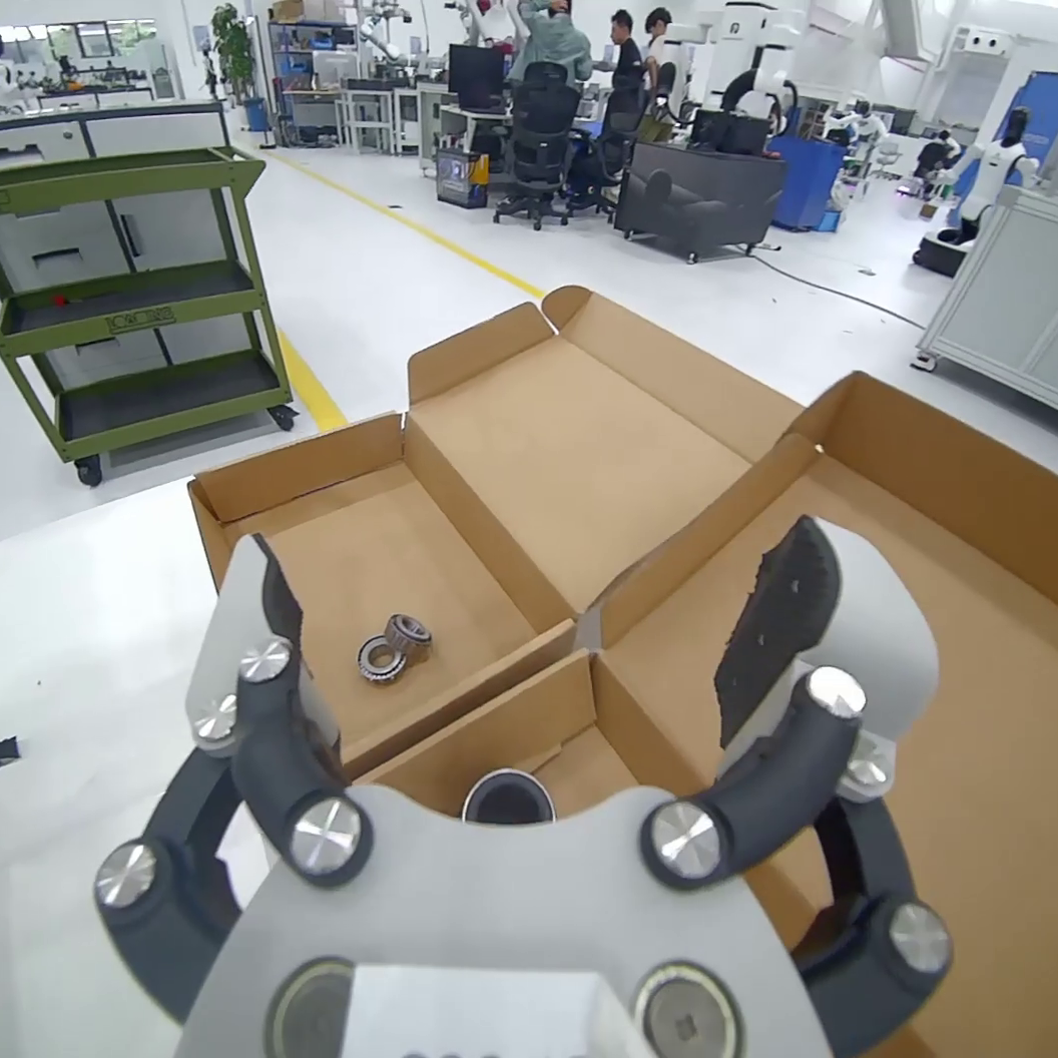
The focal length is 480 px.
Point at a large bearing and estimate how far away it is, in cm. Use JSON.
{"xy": [408, 637], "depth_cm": 37.0}
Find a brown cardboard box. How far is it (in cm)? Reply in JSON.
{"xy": [564, 439], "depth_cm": 46.4}
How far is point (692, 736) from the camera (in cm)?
27.8
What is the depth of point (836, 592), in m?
0.079
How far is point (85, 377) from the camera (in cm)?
142.5
